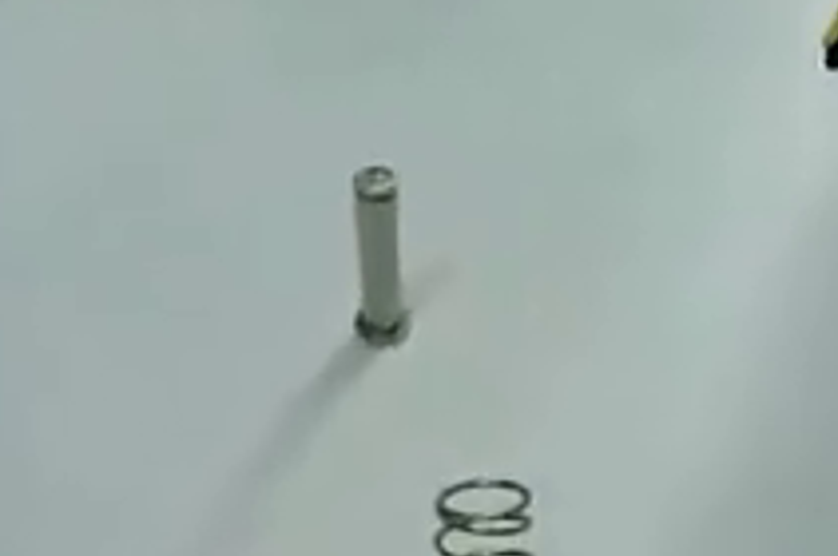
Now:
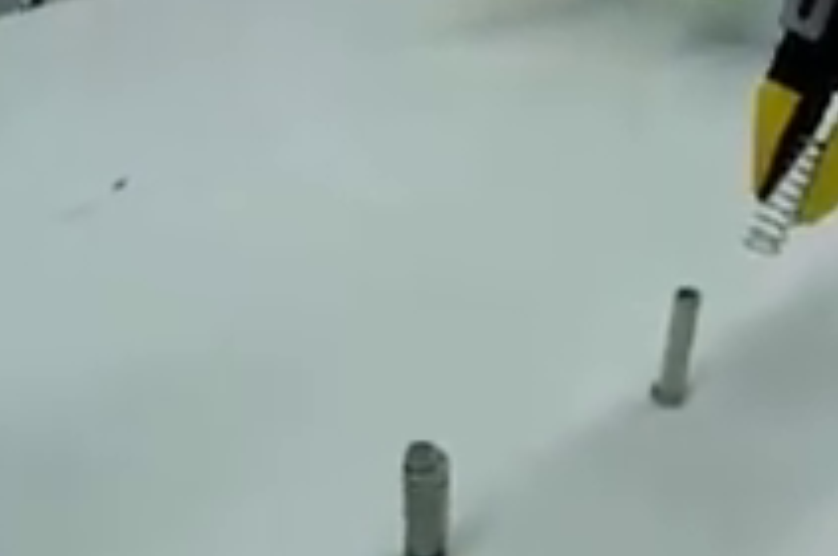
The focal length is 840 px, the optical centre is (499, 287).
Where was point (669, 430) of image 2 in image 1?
[399, 378]
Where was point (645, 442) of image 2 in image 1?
[367, 408]
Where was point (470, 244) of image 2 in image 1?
[86, 152]
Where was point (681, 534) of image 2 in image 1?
[453, 553]
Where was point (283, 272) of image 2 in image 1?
out of view
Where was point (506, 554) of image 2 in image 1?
out of view
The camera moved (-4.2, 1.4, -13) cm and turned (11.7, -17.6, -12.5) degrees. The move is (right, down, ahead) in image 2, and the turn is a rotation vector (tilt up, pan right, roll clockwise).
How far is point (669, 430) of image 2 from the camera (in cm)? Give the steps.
Same point in image 1: (399, 378)
Lens distortion: small
Without the rotation = (399, 378) rotated by (-11.7, 17.6, 12.5) degrees = (621, 563)
Shift in y = 563 − 430 = 133 px
Pixels from centre = 563 − 287 = 276 px
Depth = (focal length × move down − pixels from centre × move ahead) / shift = (840 × 1.4 − 276 × (-13)) / 133 = (1176 − (-3588)) / 133 = 4764 / 133 = 35.8 cm
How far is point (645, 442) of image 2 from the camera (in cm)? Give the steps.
Same point in image 1: (367, 408)
Lens distortion: small
Without the rotation = (367, 408) rotated by (-11.7, 17.6, 12.5) degrees = (582, 585)
Shift in y = 585 − 442 = 143 px
Pixels from centre = 585 − 287 = 298 px
Depth = (focal length × move down − pixels from centre × move ahead) / shift = (840 × 1.4 − 298 × (-13)) / 143 = (1176 − (-3874)) / 143 = 5050 / 143 = 35.3 cm
